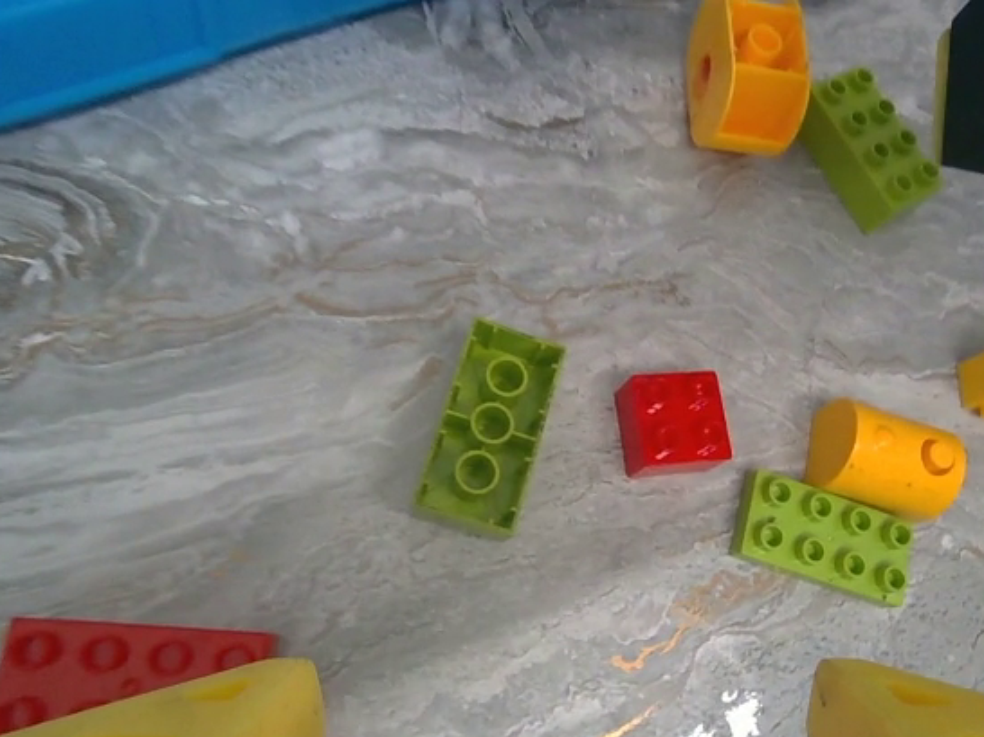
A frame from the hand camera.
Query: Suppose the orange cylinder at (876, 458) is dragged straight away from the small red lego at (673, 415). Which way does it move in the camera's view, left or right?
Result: right
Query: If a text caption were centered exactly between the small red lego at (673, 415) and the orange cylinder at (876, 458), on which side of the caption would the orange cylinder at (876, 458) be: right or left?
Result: right
